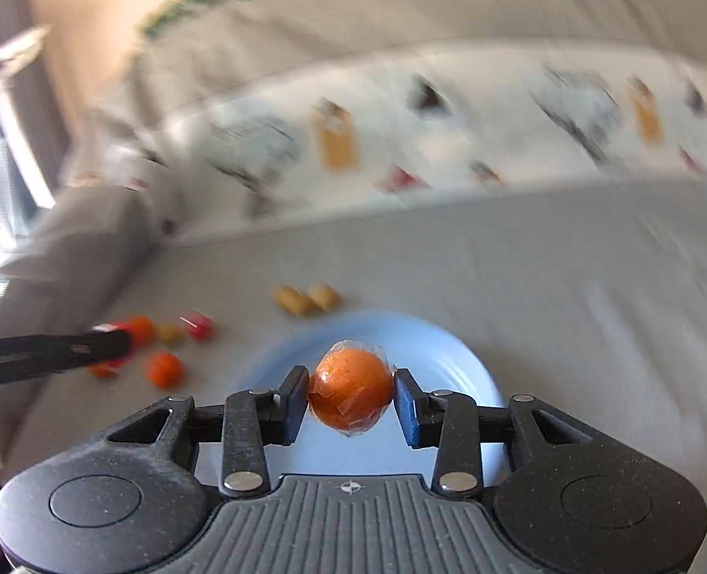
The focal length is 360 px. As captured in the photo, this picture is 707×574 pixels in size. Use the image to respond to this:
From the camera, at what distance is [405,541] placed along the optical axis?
4.2 centimetres

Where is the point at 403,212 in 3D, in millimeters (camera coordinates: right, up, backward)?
(71, 106, -514)

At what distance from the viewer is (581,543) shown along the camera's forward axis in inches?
1.38

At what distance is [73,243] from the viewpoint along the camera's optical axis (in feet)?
1.33

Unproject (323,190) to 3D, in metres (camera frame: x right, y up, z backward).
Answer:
(-0.052, 0.167, -0.617)

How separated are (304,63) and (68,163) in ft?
1.95

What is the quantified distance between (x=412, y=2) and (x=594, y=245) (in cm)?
49.5

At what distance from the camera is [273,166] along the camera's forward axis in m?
0.64

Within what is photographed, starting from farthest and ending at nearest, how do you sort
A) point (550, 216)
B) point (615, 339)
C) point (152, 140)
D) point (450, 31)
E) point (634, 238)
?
point (152, 140)
point (450, 31)
point (550, 216)
point (634, 238)
point (615, 339)

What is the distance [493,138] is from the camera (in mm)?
562

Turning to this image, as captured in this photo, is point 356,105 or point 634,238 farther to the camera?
point 356,105

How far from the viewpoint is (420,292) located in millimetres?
372

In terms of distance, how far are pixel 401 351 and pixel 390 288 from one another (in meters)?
0.10

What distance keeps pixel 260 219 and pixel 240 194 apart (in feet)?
0.32

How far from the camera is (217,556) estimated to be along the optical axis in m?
0.04

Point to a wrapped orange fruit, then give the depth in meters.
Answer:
(352, 385), 0.126 meters

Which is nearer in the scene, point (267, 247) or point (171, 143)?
point (267, 247)

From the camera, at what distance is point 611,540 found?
0.110 ft
